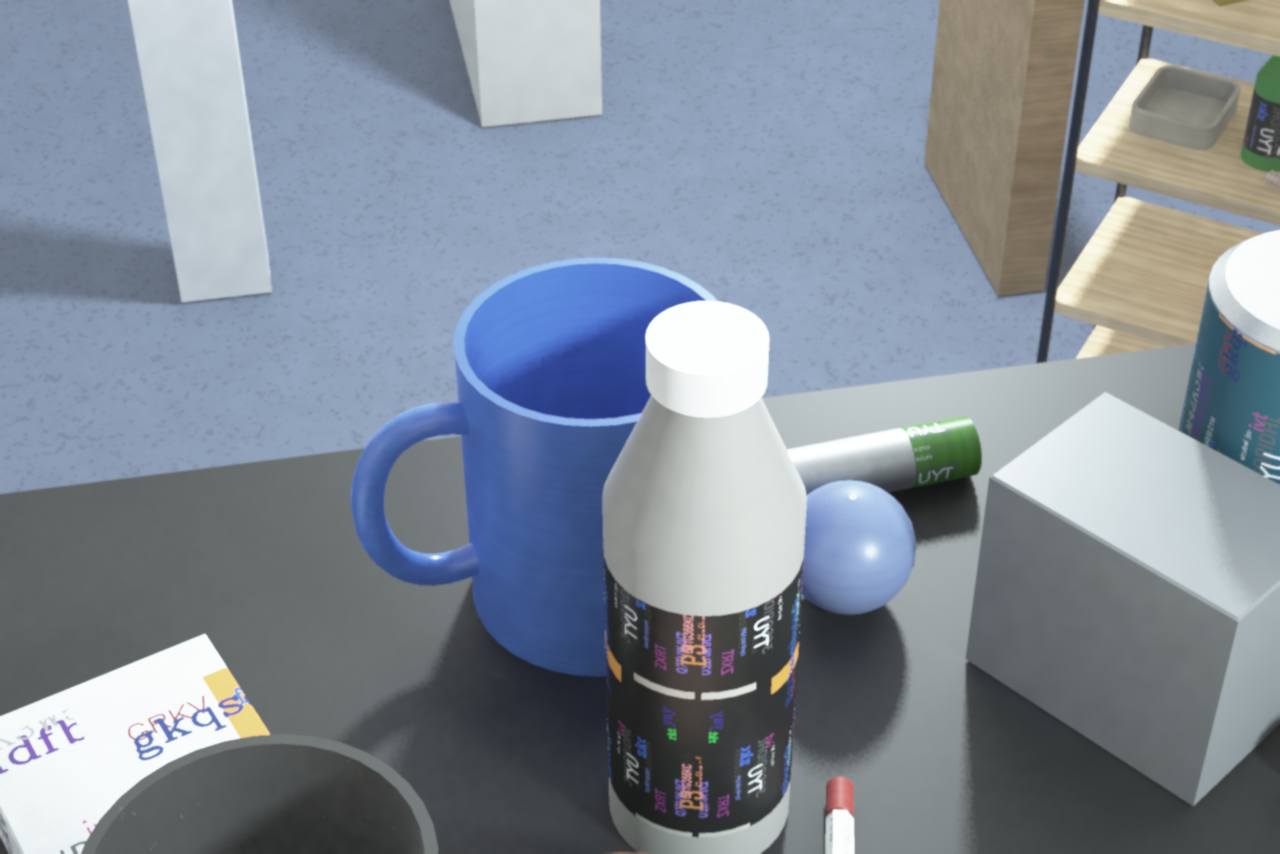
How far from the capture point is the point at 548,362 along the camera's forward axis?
26.70 inches

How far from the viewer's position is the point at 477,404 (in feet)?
2.009

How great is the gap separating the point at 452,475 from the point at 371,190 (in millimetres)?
1868

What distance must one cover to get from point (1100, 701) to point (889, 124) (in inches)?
82.92

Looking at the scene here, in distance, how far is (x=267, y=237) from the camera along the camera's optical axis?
2.482 metres

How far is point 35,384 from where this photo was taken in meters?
2.266

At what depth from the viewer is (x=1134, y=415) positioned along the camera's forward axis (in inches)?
25.05

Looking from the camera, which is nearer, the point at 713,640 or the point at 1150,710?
the point at 713,640

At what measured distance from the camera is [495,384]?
0.666 meters

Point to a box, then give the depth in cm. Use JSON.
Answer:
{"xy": [1135, 593], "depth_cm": 59.3}

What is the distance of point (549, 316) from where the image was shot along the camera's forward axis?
66.7cm

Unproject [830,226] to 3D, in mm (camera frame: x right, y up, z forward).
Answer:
(226, 238, 2493)

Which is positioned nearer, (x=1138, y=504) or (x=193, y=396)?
(x=1138, y=504)

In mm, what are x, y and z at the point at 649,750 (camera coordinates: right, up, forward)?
(3, -89, 574)

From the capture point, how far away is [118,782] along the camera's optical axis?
0.590 meters

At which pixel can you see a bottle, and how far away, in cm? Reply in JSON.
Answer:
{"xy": [702, 595], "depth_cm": 53.1}

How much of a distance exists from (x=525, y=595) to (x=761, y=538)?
13.9 centimetres

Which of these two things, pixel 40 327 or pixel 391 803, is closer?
pixel 391 803

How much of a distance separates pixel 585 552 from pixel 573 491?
0.079ft
